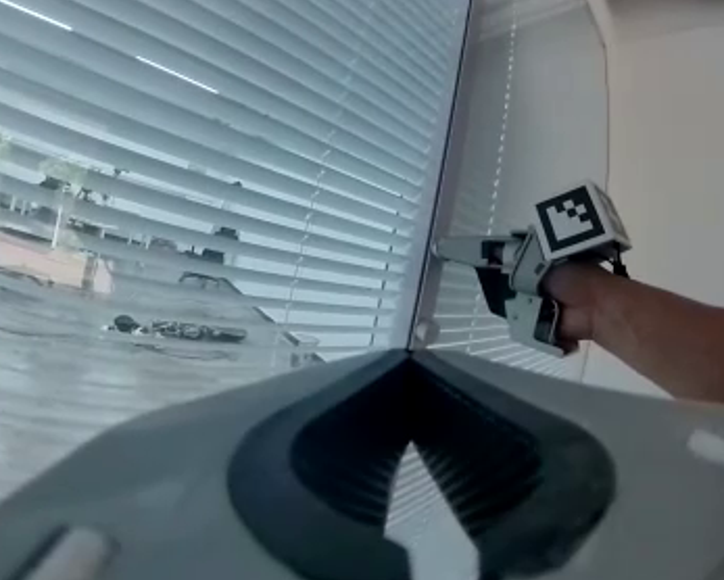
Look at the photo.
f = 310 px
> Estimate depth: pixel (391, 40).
0.332 meters
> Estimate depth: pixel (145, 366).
0.266 meters
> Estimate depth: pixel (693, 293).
0.810 meters
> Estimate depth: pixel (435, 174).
0.428 meters
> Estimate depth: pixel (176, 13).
0.192 meters
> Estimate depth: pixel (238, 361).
0.320 meters
